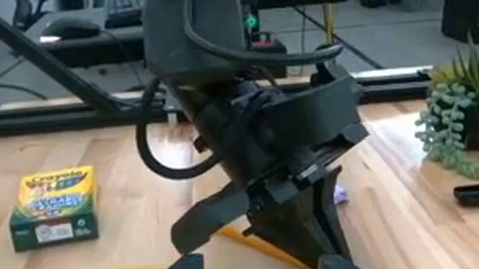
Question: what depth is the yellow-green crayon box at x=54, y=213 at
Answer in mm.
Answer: about 445 millimetres

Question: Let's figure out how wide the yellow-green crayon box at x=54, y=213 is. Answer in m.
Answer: about 0.071 metres

